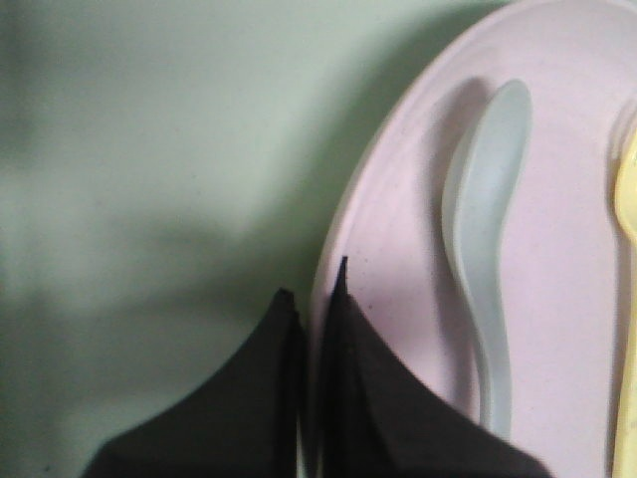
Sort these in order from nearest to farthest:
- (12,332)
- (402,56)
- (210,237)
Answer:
1. (12,332)
2. (210,237)
3. (402,56)

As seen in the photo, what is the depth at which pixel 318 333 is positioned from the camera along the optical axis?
0.115 metres

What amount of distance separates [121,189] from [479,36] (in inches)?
4.38

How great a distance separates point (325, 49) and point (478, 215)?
0.071 m

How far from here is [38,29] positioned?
0.109 m

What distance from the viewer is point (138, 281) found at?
121 mm

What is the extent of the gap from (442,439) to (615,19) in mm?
166

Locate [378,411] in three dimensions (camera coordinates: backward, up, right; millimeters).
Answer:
(-69, -27, 8)

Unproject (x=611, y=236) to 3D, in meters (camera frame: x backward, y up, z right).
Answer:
(-0.204, -0.008, 0.121)

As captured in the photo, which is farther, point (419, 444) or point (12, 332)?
point (12, 332)

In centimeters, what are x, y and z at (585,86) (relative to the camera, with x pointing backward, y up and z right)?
(-18.4, 4.9, 9.9)

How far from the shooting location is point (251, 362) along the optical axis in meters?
0.084

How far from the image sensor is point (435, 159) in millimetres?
158

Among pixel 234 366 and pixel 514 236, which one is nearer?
pixel 234 366

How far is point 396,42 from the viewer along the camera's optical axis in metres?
0.160

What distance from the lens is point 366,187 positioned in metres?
0.141

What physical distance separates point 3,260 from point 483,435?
9.7 centimetres

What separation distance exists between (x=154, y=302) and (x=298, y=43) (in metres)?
0.083

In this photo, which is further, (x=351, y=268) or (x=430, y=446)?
(x=351, y=268)

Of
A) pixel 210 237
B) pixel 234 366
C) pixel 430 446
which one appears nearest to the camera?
pixel 430 446

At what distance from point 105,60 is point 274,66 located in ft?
0.145

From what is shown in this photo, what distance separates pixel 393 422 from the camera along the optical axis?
0.066m

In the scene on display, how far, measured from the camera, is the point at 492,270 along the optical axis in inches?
6.58
